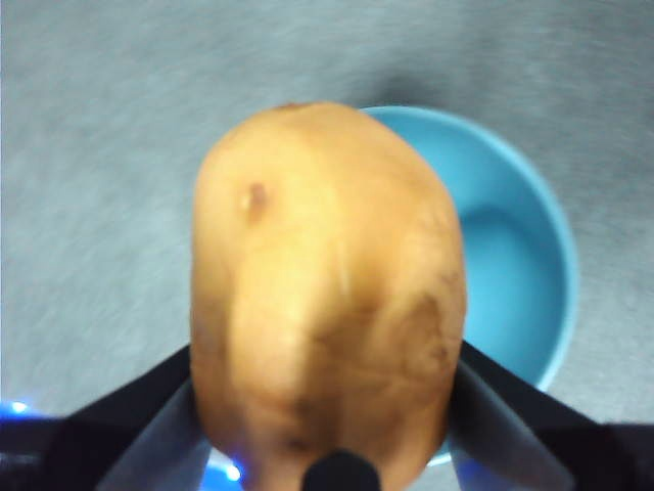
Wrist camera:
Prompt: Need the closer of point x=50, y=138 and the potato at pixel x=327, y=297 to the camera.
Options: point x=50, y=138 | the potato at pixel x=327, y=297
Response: the potato at pixel x=327, y=297

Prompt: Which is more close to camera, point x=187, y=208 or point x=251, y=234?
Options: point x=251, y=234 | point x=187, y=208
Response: point x=251, y=234

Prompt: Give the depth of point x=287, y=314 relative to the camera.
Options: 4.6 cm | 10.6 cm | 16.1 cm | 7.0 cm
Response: 7.0 cm

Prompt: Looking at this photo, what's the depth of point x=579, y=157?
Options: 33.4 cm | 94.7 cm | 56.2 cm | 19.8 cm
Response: 19.8 cm

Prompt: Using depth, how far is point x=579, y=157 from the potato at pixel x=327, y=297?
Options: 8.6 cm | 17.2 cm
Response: 17.2 cm

